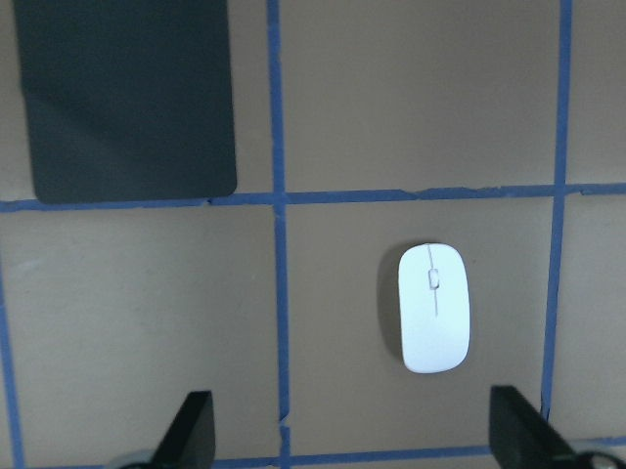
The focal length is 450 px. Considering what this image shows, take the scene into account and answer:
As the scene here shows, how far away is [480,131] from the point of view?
0.380 m

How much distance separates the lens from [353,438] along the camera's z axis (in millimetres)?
418

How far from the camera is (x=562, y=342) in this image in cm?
41.3

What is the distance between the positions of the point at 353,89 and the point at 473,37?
10.7 cm

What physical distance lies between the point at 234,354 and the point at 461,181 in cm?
24.8

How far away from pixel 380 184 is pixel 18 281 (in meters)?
0.318

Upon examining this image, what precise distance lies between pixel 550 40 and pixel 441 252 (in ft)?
0.645

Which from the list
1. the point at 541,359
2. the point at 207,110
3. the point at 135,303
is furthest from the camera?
the point at 541,359

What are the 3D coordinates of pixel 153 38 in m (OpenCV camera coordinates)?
(-0.129, -0.151, 0.352)

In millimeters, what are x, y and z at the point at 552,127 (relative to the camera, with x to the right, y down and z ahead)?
(198, -88, 383)

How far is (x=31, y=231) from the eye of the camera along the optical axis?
374 mm

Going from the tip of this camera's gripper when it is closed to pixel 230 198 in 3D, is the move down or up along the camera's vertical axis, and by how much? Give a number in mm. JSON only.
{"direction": "up", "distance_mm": 87}

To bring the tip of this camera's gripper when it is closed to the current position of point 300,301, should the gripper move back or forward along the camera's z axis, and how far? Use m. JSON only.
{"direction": "forward", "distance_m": 0.236}

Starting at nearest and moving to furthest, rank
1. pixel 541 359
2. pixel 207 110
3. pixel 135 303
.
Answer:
1. pixel 207 110
2. pixel 135 303
3. pixel 541 359

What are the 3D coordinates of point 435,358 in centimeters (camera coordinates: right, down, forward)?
(10.0, 10.9, 38.7)

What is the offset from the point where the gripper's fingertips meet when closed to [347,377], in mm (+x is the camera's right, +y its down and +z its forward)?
(15, 72, 249)

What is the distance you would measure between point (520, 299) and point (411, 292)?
0.108 m

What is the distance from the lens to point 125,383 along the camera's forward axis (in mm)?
399

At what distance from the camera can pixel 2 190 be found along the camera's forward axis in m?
0.367

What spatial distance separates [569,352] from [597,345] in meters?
0.027

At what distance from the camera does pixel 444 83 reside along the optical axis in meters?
0.372

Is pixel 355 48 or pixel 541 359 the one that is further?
pixel 541 359

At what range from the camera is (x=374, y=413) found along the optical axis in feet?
1.361

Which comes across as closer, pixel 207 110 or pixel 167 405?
pixel 207 110

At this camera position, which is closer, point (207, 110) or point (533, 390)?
point (207, 110)

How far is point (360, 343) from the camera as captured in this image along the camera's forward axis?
404 mm

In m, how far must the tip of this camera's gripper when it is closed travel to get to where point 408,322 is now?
0.230
